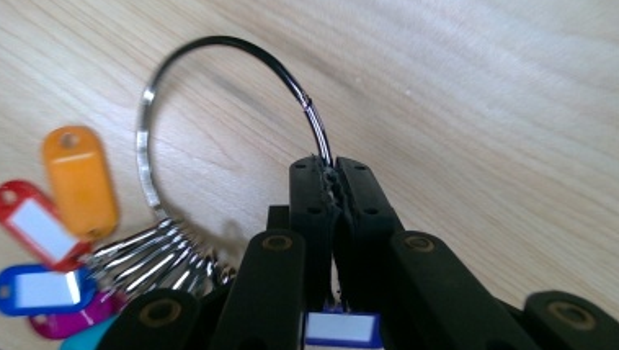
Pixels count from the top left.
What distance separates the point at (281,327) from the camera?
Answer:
5.2cm
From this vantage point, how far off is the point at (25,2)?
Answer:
13.3cm
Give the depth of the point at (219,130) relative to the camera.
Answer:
14.3cm
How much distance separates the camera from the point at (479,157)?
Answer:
14.6cm
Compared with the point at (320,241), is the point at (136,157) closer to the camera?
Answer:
no
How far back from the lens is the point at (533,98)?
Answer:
14.1cm
